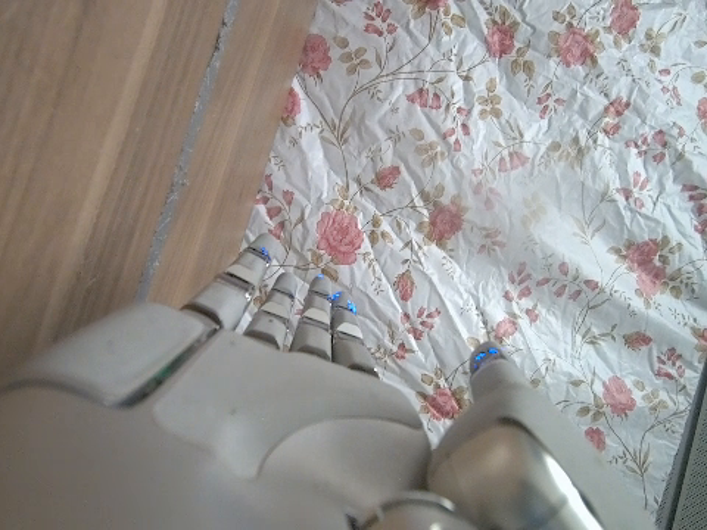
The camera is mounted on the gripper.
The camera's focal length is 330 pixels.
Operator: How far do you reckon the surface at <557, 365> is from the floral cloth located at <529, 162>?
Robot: About 31.8 centimetres
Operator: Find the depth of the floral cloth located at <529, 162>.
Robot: About 56.1 centimetres
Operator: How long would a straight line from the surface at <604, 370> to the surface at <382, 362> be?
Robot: About 39.0 centimetres
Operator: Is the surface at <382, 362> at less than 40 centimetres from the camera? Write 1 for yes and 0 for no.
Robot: 0
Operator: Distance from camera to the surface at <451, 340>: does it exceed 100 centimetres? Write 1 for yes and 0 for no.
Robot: 0
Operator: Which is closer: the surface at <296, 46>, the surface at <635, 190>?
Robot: The surface at <296, 46>
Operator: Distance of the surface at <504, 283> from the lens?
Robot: About 56.6 centimetres
